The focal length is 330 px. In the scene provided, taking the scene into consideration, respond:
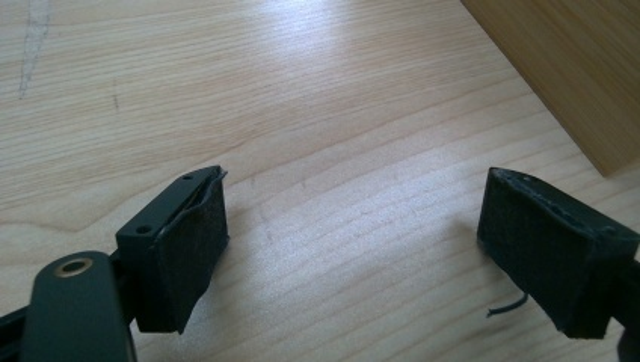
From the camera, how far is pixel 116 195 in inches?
4.31

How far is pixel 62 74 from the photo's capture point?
132mm

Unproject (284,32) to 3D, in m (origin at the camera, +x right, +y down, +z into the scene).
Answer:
(-0.016, -0.065, 0.143)

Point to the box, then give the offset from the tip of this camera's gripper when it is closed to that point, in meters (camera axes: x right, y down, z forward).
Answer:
(574,68), offset (0.076, -0.045, -0.004)

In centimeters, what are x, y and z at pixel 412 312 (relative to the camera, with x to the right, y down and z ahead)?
(2.6, 3.8, 9.3)

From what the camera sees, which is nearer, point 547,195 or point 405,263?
point 547,195

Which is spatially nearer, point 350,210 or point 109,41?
point 350,210

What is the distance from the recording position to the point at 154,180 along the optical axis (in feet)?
0.367

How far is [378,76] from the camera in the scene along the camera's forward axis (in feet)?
0.433

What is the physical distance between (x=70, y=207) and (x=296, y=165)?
0.250ft

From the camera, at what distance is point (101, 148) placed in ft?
0.385

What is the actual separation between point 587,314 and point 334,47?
0.398ft

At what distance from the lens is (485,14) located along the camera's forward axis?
0.140 metres

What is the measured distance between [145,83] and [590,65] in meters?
0.159

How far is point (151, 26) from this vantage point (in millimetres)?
144

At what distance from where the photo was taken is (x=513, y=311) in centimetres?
9.3

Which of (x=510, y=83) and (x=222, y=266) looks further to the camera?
(x=510, y=83)

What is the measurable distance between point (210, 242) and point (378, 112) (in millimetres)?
78
